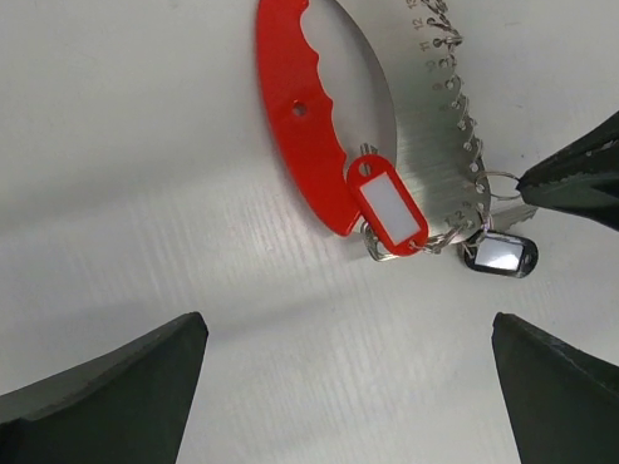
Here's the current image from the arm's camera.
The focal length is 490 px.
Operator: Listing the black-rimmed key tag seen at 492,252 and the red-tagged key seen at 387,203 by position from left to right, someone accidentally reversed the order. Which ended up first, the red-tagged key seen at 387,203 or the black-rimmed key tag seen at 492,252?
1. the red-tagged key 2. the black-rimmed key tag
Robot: 2.
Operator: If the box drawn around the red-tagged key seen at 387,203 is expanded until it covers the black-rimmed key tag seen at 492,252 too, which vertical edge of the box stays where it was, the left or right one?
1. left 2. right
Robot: 1.
